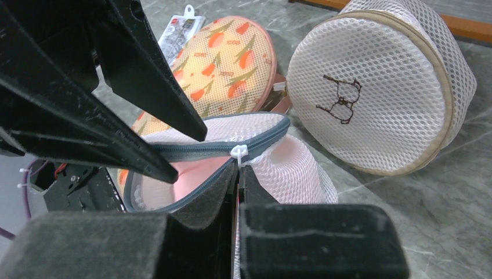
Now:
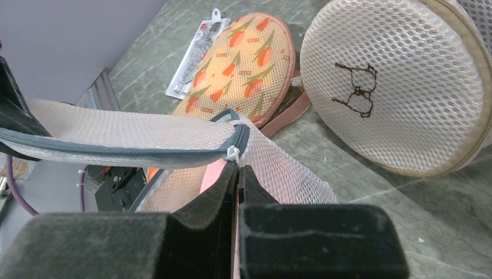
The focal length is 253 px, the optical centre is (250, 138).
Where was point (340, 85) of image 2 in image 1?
[325, 95]
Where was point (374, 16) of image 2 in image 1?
[365, 40]
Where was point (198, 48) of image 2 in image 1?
[170, 44]
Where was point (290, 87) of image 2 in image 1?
[272, 91]
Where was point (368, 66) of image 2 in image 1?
[354, 81]
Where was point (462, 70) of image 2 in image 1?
[431, 92]
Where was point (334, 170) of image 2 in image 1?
hidden
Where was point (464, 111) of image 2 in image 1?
[429, 124]
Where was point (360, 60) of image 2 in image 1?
[348, 75]
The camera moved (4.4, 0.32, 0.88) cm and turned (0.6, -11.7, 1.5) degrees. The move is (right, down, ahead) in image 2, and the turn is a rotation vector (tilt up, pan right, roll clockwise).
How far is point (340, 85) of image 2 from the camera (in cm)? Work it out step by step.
Match in image 1: (325, 95)
Lens distortion: small
With the camera's turn undone = (325, 95) rotated by (-0.6, 11.7, -1.5) degrees = (384, 91)
Parallax in x = 384 − 340 = 44 px
Pixels from centre = 384 − 250 = 134 px
Depth = (focal length × move right − pixels from centre × move ahead) / parallax = (253 × 4.4 − 134 × 0.88) / 44 = (1113.2 − 117.92) / 44 = 995.28 / 44 = 22.6 cm
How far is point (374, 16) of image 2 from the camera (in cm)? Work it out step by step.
Match in image 1: (365, 40)
Lens distortion: small
With the camera's turn undone = (365, 40) rotated by (-0.6, 11.7, -1.5) degrees = (431, 27)
Parallax in x = 431 − 374 = 57 px
Pixels from centre = 431 − 250 = 181 px
Depth = (focal length × move right − pixels from centre × move ahead) / parallax = (253 × 4.4 − 181 × 0.88) / 57 = (1113.2 − 159.28) / 57 = 953.92 / 57 = 16.7 cm
